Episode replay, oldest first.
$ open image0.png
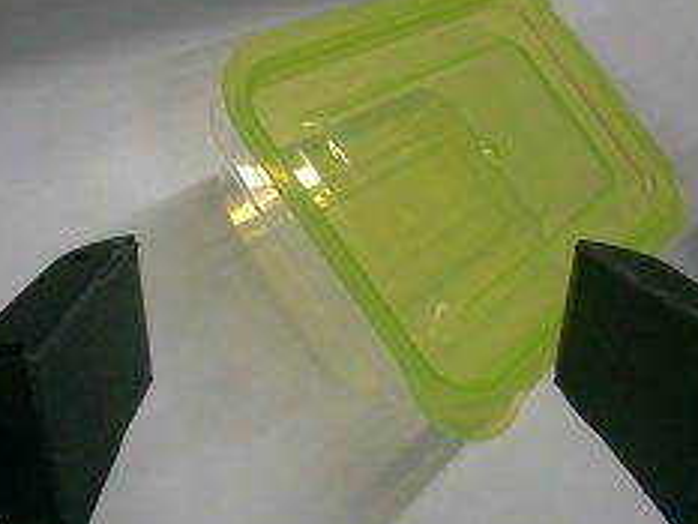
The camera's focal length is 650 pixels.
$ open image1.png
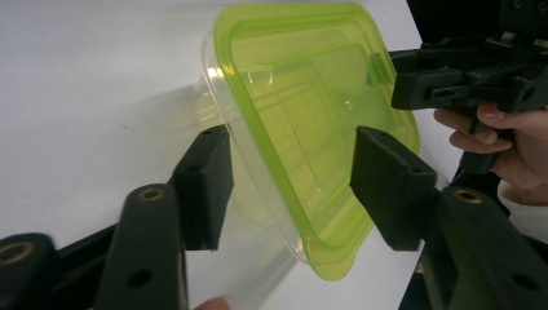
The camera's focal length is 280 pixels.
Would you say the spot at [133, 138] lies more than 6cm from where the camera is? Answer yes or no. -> yes
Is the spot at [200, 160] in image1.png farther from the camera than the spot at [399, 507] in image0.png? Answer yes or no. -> no
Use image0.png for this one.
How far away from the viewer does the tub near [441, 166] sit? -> approximately 25.1cm
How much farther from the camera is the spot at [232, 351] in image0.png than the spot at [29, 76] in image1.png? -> 8.3cm
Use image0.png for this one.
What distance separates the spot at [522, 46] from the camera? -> approximately 23.9cm
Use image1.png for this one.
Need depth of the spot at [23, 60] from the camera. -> approximately 9.8cm
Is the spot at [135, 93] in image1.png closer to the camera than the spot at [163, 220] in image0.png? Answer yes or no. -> yes
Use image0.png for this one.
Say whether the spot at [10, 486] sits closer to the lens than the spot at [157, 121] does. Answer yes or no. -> yes
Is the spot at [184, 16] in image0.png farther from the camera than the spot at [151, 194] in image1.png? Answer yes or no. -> yes
